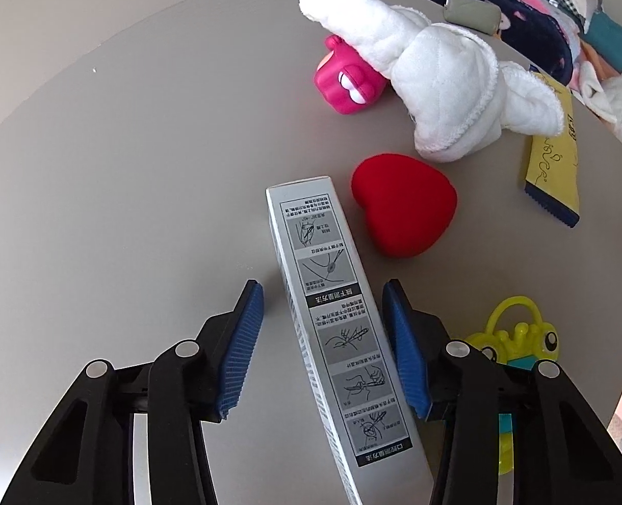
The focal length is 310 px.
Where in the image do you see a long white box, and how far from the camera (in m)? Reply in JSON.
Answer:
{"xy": [339, 353], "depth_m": 0.095}

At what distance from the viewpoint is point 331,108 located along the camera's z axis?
17.0 centimetres

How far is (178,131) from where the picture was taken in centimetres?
16.1

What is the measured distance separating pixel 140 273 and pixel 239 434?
83 millimetres

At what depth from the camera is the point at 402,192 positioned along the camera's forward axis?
0.125m

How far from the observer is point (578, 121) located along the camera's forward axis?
18.7 cm

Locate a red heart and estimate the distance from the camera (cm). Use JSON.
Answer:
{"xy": [403, 203], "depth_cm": 12.4}

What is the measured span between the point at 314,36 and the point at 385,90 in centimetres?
8.0

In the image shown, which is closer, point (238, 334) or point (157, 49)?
point (238, 334)

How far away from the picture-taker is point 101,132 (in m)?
0.161

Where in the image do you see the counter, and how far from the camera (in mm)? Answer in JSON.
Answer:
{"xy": [94, 201], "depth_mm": 143}

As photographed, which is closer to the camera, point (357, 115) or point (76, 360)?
point (76, 360)

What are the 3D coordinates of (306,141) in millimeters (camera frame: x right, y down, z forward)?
(-3, -59, 160)

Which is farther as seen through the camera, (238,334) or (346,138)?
(346,138)

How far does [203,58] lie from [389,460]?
253 millimetres

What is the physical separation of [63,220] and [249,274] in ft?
0.386

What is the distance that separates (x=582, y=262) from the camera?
0.456 ft

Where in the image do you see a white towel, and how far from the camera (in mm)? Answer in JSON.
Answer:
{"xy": [425, 68], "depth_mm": 105}

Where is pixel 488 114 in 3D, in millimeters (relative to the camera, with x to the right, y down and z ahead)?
(79, -60, 114)

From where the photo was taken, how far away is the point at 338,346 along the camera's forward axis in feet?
0.313

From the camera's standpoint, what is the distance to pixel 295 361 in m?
0.121
